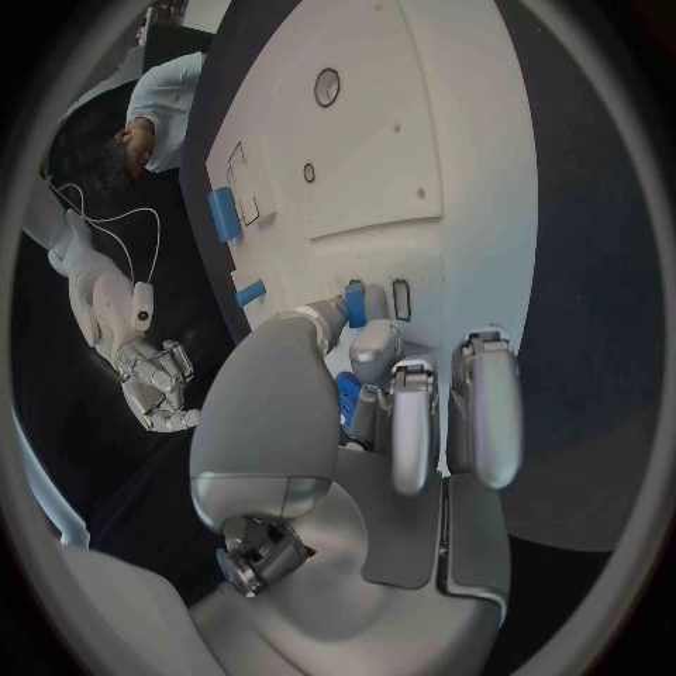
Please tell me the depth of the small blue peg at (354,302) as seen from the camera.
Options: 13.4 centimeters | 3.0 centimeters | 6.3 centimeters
13.4 centimeters
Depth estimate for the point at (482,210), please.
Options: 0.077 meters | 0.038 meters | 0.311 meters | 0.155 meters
0.077 meters
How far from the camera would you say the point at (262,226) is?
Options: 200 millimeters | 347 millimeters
200 millimeters
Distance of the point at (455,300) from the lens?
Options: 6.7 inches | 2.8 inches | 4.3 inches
4.3 inches
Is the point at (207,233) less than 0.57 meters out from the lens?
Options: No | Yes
Yes
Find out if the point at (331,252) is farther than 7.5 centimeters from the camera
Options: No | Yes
Yes
